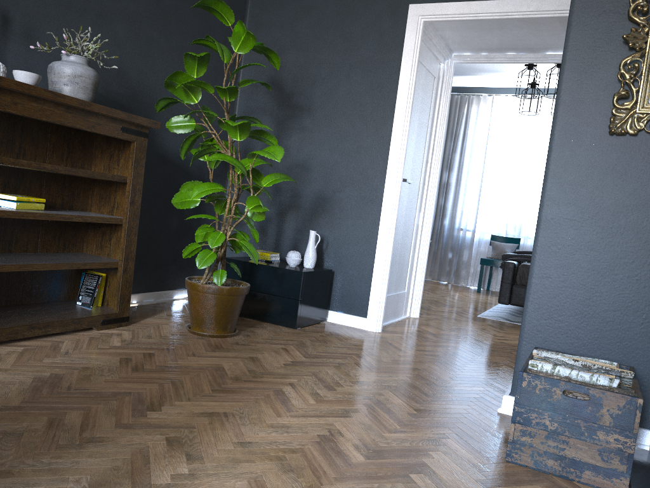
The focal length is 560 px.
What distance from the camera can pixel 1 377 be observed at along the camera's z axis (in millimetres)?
2157

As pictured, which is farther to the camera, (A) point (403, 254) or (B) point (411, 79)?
(A) point (403, 254)

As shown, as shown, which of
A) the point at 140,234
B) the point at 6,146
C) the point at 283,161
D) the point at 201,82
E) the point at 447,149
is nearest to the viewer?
the point at 6,146

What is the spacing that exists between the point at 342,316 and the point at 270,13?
2408 mm

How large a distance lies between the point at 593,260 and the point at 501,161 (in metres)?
5.93

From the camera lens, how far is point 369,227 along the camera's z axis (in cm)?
403

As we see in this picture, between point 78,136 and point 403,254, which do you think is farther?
point 403,254

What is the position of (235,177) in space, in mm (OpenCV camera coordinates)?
(-509, -427, 3192)

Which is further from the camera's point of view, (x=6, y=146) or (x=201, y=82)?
(x=201, y=82)

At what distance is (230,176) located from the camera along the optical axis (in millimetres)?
3254

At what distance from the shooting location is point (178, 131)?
134 inches

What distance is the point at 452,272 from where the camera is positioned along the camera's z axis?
8.36m

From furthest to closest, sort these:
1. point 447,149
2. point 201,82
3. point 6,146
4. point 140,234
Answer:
point 447,149 > point 140,234 > point 201,82 > point 6,146

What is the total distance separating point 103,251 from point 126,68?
1.15m

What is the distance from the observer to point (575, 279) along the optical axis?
2.41 meters

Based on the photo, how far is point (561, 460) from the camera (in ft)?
6.20

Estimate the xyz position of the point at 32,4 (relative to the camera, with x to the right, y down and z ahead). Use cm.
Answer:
(-150, -127, 288)

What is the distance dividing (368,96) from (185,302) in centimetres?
201

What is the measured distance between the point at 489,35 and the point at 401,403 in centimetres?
293

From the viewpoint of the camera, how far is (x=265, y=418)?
209cm

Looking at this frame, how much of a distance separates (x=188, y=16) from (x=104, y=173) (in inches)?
61.2

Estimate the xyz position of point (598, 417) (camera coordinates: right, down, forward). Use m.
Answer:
(0.90, 0.54, 1.84)

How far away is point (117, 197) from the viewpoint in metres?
3.21
